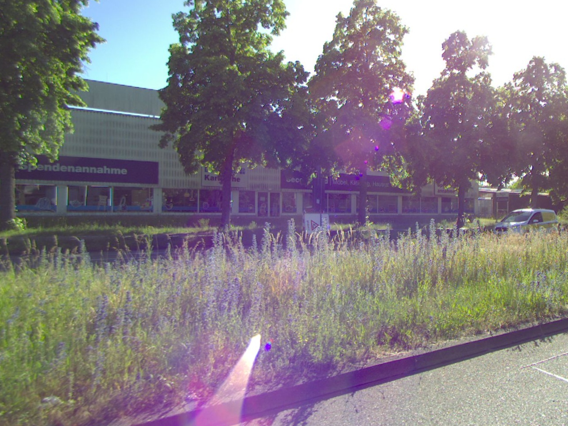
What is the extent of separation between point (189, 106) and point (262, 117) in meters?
4.27

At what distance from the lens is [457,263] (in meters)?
6.69

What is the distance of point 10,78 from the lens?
70.0ft

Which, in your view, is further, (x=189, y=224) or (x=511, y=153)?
(x=511, y=153)

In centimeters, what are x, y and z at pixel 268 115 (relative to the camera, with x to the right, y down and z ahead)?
(-77, -509, 2393)

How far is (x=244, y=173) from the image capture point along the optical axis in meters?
35.0

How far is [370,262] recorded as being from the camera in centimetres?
623

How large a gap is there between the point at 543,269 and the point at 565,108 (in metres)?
37.0

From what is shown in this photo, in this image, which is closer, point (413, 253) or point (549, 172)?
point (413, 253)

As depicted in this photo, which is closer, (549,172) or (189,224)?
(189,224)

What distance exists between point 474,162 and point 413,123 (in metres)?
10.1

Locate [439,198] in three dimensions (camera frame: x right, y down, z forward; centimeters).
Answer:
(1671, -150, 4546)

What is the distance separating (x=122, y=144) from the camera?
31225mm

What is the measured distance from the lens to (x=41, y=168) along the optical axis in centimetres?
2917

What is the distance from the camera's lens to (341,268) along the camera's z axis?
262 inches

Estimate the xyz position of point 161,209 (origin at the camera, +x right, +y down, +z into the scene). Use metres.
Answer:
(-8.55, -0.25, 32.51)

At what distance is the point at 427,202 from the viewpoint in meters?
44.7

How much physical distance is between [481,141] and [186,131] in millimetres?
19942

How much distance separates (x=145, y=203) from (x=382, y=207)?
21.5 meters

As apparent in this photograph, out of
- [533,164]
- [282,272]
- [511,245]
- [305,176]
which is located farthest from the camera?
[533,164]

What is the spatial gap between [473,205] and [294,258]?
155ft

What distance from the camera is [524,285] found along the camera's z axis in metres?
5.52

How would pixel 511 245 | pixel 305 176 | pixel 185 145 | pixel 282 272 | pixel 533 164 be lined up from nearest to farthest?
pixel 282 272 < pixel 511 245 < pixel 185 145 < pixel 305 176 < pixel 533 164
